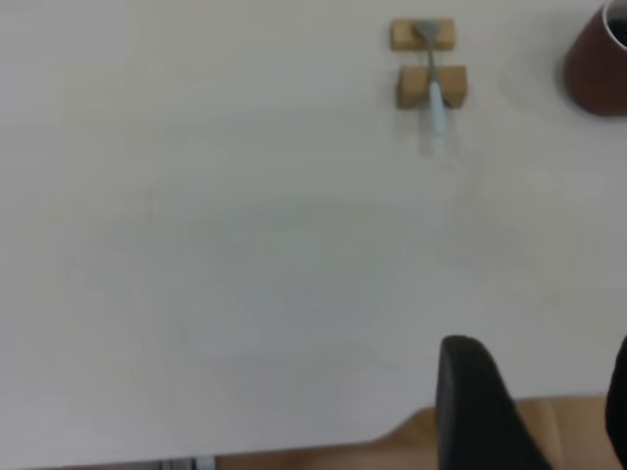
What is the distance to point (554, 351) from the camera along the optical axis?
0.490 metres

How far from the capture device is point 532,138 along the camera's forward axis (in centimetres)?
56.7

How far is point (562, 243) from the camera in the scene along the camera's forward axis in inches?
20.69

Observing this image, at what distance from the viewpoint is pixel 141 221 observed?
1.767 ft

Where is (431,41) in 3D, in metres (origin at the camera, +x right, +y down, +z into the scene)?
(0.111, -0.201, 0.603)

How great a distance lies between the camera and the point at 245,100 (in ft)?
1.932

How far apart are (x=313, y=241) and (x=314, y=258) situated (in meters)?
0.017

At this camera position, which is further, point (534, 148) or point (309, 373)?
point (534, 148)

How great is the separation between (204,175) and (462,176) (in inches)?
9.39

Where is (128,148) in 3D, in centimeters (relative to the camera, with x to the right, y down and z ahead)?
(-18.0, -8.9, 56.9)

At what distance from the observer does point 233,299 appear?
0.510 m

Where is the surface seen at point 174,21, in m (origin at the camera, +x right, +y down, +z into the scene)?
(-0.151, -0.230, 0.628)

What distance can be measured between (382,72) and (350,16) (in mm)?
79

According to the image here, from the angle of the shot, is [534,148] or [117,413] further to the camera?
[534,148]

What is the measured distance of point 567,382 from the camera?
0.480 m

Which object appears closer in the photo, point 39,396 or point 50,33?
point 39,396

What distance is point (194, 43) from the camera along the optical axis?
0.616 meters

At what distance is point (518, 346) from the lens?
19.37 inches

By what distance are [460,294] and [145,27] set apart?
417 mm

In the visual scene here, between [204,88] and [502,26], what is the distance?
1.014ft

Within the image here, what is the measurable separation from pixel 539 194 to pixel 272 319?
264mm
